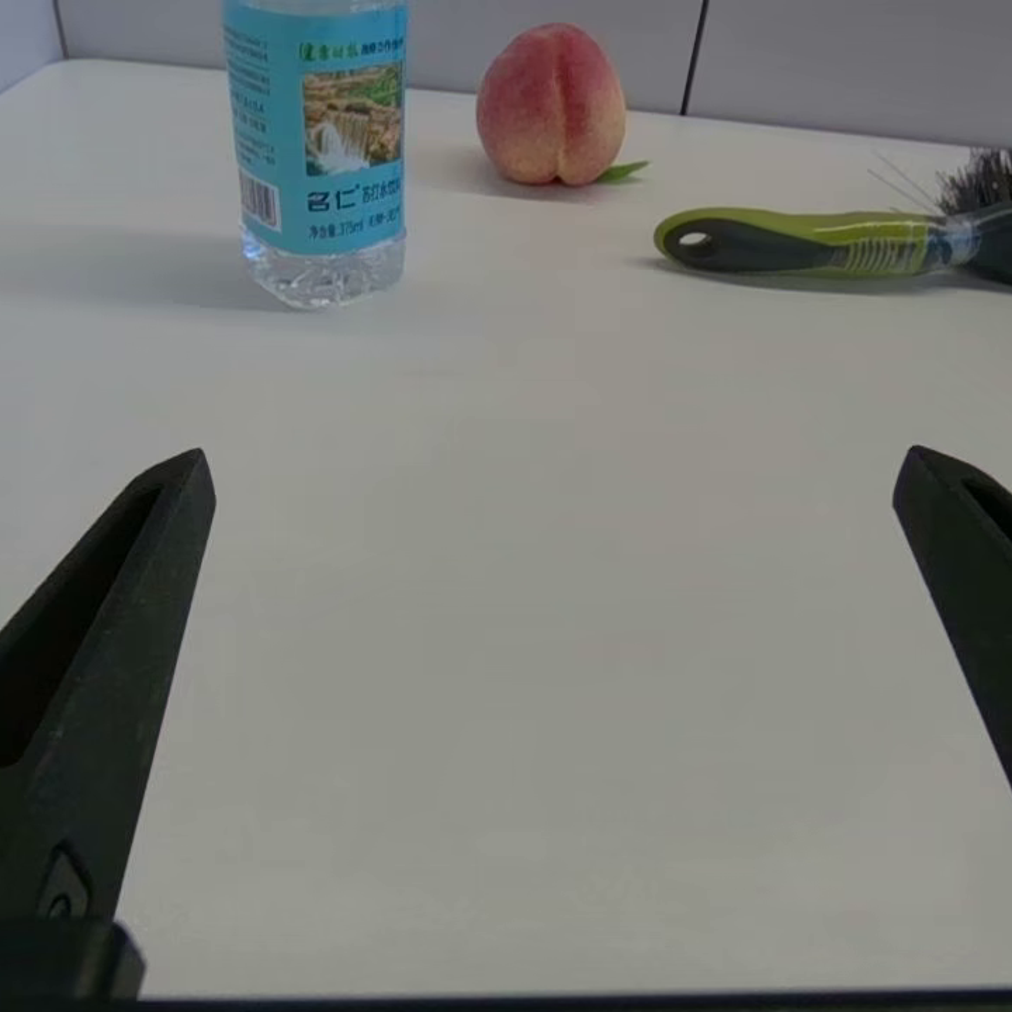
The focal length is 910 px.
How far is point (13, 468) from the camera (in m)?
0.272
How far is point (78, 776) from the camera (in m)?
0.078
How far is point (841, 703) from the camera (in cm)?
22.9
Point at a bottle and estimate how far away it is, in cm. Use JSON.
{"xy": [312, 51], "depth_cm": 29.5}
